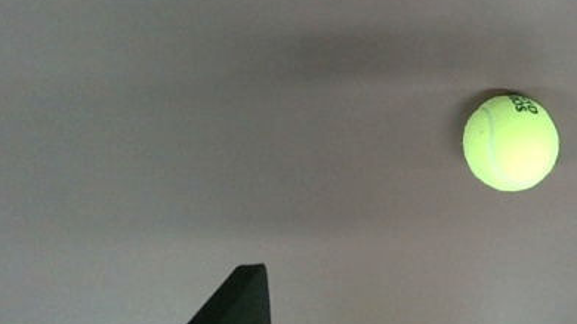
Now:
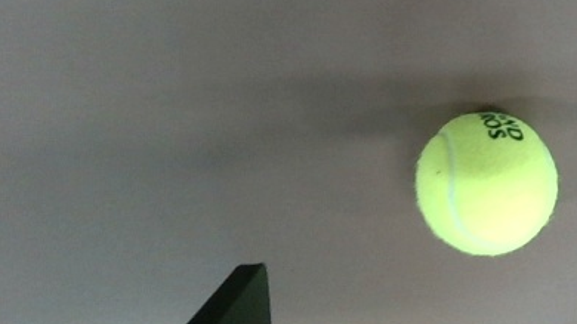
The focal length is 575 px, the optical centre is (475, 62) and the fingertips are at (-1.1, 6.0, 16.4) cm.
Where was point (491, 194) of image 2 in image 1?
[516, 147]
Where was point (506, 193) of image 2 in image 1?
[526, 146]
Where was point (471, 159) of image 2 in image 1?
[504, 124]
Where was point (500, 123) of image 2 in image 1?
[523, 102]
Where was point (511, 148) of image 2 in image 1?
[529, 118]
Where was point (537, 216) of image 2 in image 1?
[543, 166]
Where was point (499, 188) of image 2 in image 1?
[522, 143]
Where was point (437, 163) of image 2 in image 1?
[481, 126]
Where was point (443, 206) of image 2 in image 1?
[482, 155]
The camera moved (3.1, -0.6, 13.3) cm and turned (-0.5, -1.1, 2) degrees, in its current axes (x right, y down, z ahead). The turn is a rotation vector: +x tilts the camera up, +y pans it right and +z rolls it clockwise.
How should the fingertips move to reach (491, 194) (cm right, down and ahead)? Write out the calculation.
Same point in image 1: (516, 147)
Lens distortion: small
Without the rotation = (516, 147) rotated by (0.5, 1.1, -2) degrees = (530, 140)
Shift in y = 140 - 194 = -54 px
Pixels from centre = 140 - 62 = 78 px
Depth = (focal length · move down - pixels from centre · move ahead) / shift = (575 · (-0.6) - 78 · 13.3) / (-54) = (-345 - 1037.4) / (-54) = -1382.4 / (-54) = 25.6 cm
Right of the camera = (x - centre x) · depth / focal length = (491 - 475) · 25.6 / 575 = 0.7 cm
Down from the camera = (y - centre y) · depth / focal length = (194 - 62) · 25.6 / 575 = 5.9 cm
From the fingertips = (right, down, depth) - fingertips = (0.7, 5.9, 25.6) - (-1.1, 6.0, 16.4) = (1.8, -0.1, 9.2) cm
Between the fingers? no
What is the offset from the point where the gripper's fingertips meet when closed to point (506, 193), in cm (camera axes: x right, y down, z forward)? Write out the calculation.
Same point in image 1: (526, 146)
Lens distortion: small
Without the rotation = (526, 146) rotated by (0.5, 1.1, -2) degrees = (540, 139)
Shift in y = 139 - 193 = -54 px
Pixels from centre = 139 - 62 = 77 px
Depth = (focal length · move down - pixels from centre · move ahead) / shift = (575 · (-0.6) - 77 · 13.3) / (-54) = (-345 - 1024.1) / (-54) = -1369.1 / (-54) = 25.4 cm
Right of the camera = (x - centre x) · depth / focal length = (506 - 475) · 25.4 / 575 = 1.4 cm
Down from the camera = (y - centre y) · depth / focal length = (193 - 62) · 25.4 / 575 = 5.8 cm
From the fingertips = (right, down, depth) - fingertips = (1.4, 5.8, 25.4) - (-1.1, 6.0, 16.4) = (2.5, -0.2, 9.0) cm
Between the fingers? no
